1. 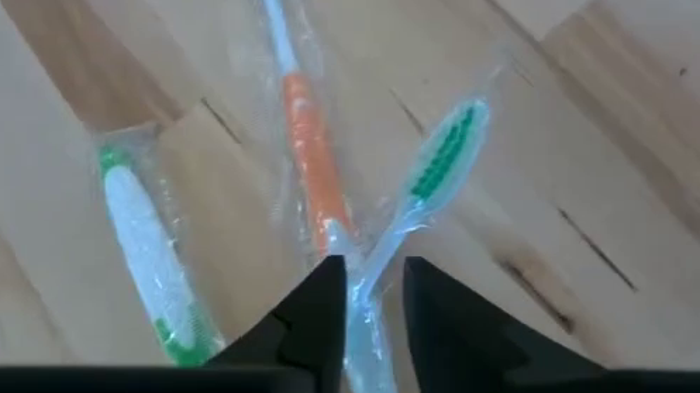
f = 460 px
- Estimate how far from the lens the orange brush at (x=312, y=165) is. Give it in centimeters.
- The orange brush at (x=312, y=165) sits about 14.2 centimeters away.
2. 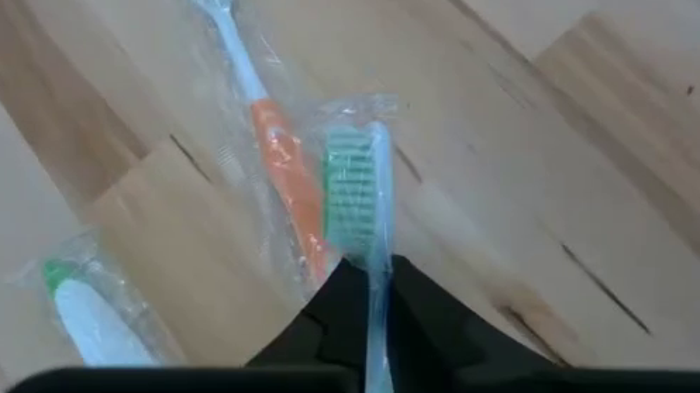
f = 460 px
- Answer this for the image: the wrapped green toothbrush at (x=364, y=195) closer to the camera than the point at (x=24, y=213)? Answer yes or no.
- Yes
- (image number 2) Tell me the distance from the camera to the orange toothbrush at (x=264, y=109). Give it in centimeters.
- It's about 13.8 centimeters away.
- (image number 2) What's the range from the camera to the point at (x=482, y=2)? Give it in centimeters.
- Close to 13.6 centimeters.
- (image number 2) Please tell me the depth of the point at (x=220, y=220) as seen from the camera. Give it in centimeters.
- 13.2 centimeters from the camera.
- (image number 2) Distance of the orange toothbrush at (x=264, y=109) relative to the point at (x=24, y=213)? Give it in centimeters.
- About 8.4 centimeters apart.
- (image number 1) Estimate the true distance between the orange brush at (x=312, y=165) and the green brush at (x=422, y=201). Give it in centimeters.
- Looks like 3.5 centimeters.
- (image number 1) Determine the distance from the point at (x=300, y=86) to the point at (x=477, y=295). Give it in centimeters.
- roughly 9.1 centimeters
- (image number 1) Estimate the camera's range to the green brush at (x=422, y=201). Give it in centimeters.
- Roughly 13.7 centimeters.
